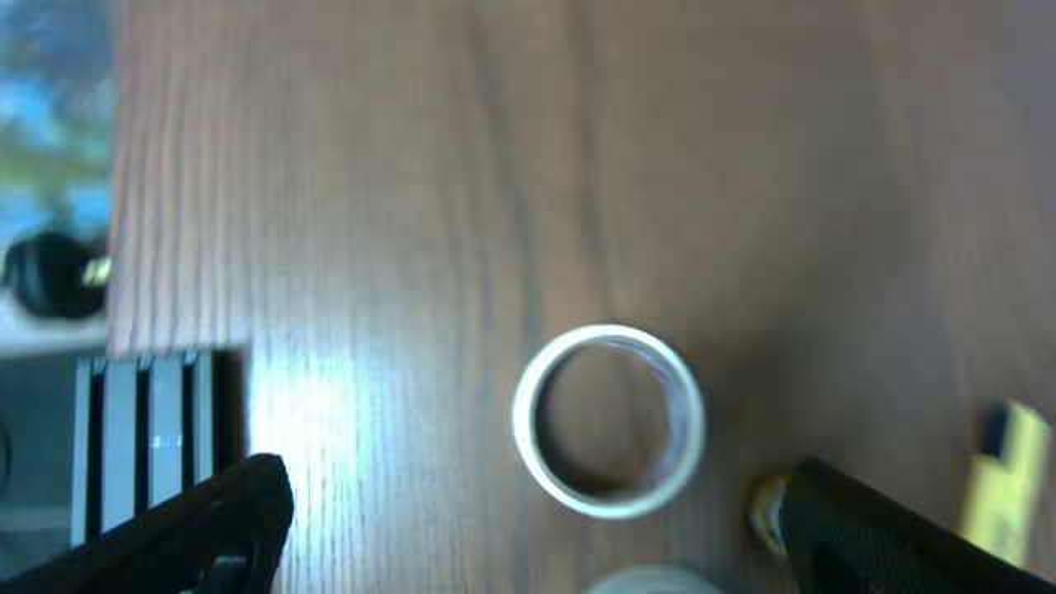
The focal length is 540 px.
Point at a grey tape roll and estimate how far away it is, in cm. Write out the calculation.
Pixel: (621, 504)
Edges: (540, 351), (679, 490)
Size in pixels = √((679 − 540)² + (490 − 351)²) = 197 px
Actual size ≈ 9.5 cm
Depth = focal length × actual size / size in pixels = 540 × 9.5 / 197 = 26.0 cm
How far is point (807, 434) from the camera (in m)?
0.288
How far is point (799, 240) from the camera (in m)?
0.306
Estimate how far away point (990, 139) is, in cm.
32.9
